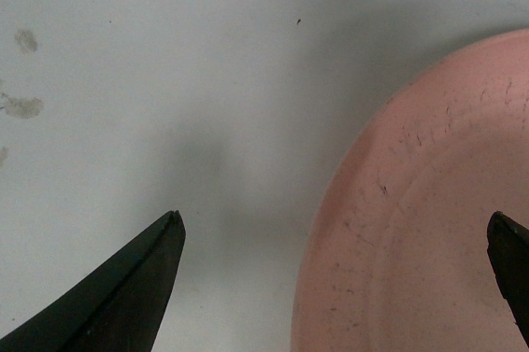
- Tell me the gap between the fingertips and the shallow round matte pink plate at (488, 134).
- Distance is 9.4 cm.
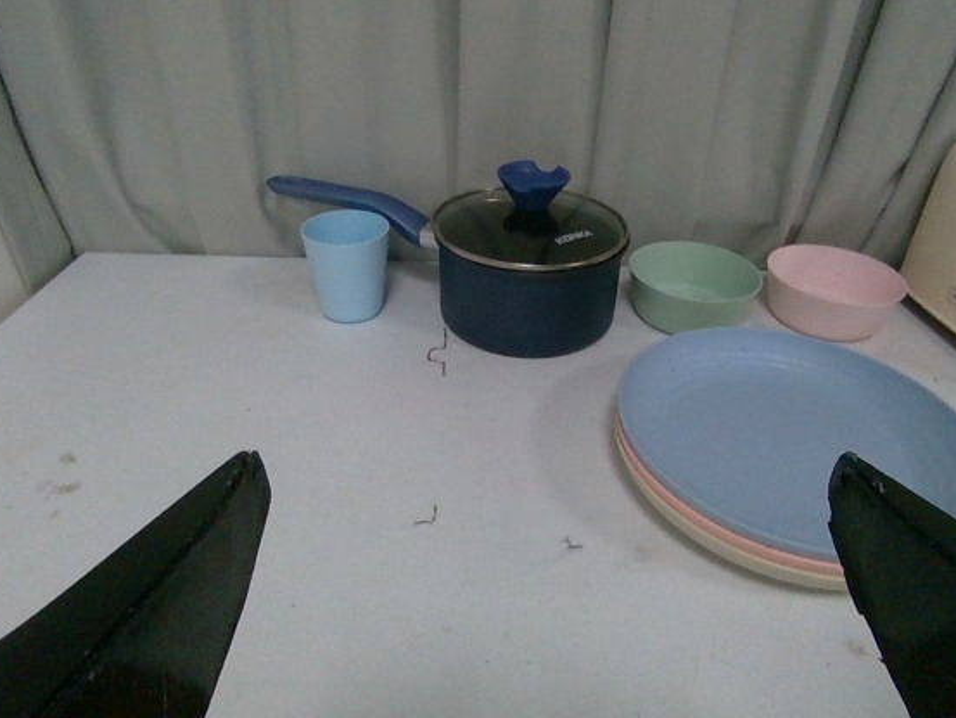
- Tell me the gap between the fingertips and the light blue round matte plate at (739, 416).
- Distance is 44.7 cm.
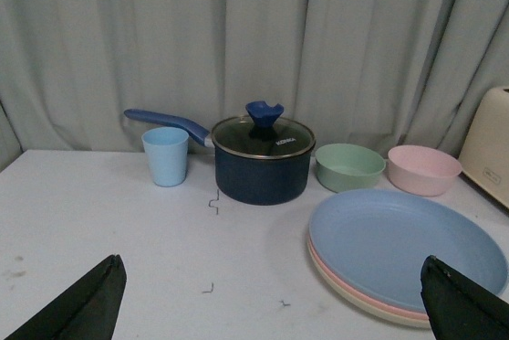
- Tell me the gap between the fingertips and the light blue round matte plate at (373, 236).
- Distance is 44.7 cm.
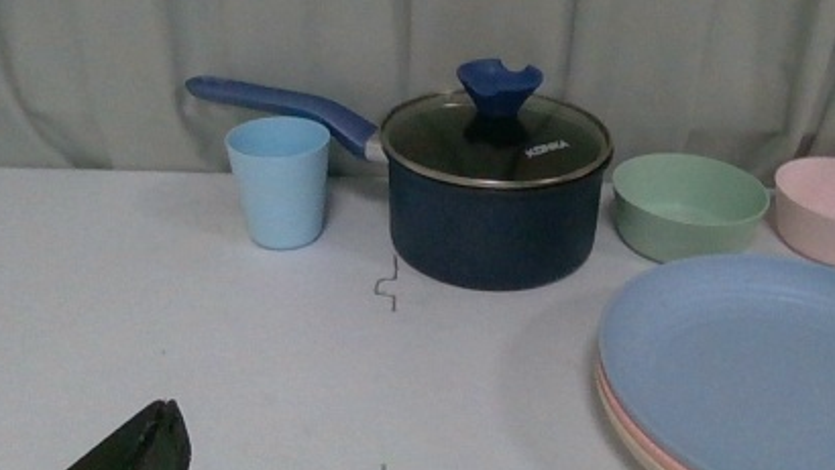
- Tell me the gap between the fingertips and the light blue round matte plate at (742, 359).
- Distance is 44.7 cm.
